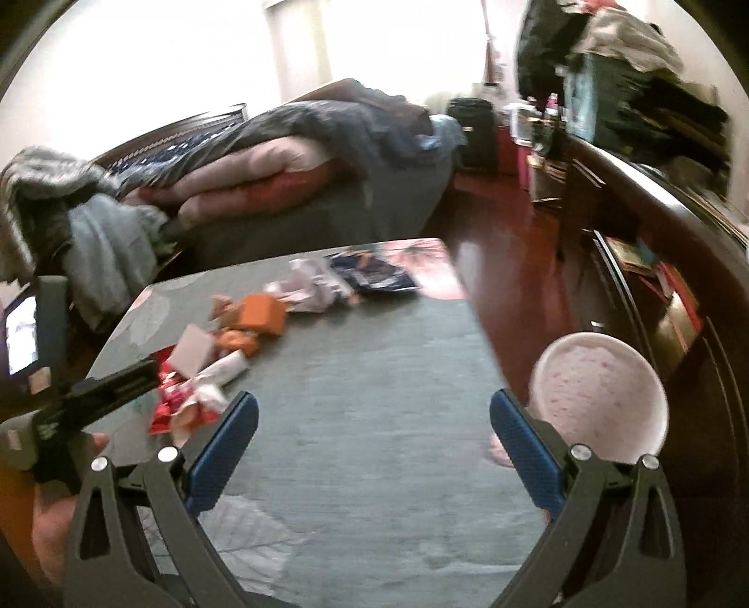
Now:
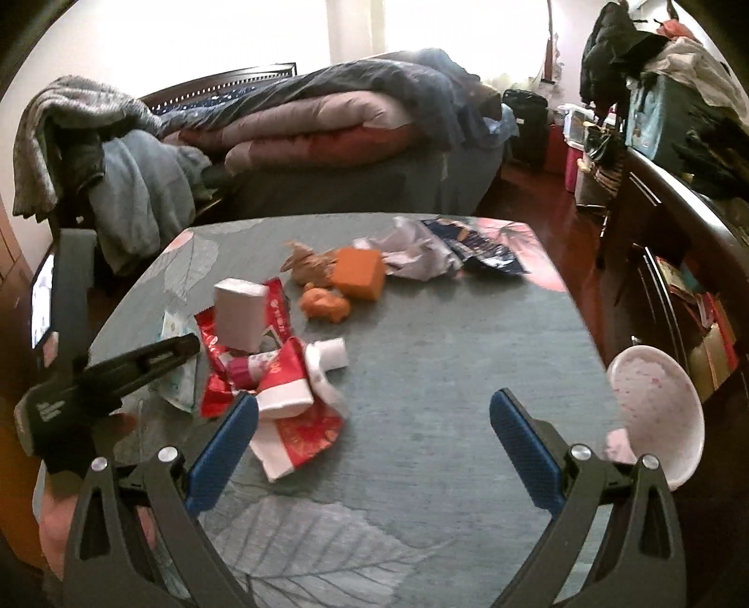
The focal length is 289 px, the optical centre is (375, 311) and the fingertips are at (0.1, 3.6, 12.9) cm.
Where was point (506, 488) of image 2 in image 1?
[373, 486]
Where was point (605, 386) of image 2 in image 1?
[496, 385]
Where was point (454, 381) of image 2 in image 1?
[335, 396]
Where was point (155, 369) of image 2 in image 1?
[122, 397]
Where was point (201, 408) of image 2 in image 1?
[151, 428]
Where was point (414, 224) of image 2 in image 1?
[314, 262]
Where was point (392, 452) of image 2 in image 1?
[280, 456]
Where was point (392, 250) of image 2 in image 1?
[293, 289]
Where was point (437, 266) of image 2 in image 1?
[325, 298]
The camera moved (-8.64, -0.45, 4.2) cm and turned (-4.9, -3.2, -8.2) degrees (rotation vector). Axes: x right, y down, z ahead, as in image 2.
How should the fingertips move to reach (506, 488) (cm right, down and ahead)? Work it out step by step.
Match in image 1: (373, 486)
Lens distortion: too large to triangulate
Depth ≈ 13.8 cm
Right of the camera ≈ 8.0 cm
Down from the camera ≈ 10.9 cm
Offset = (right, down, depth) - fingertips = (8.0, 10.9, 13.8) - (0.1, 3.6, 12.9) = (7.9, 7.3, 0.9) cm
If I closed now, would that point be between the fingertips? no
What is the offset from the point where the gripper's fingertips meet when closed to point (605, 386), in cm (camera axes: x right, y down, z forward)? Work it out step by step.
Match in image 1: (496, 385)
Lens distortion: too large to triangulate
Depth ≈ 17.6 cm
Right of the camera ≈ 19.1 cm
Down from the camera ≈ 6.3 cm
Offset = (right, down, depth) - fingertips = (19.1, 6.3, 17.6) - (0.1, 3.6, 12.9) = (19.0, 2.7, 4.7) cm
If I closed now, would that point be between the fingertips? no
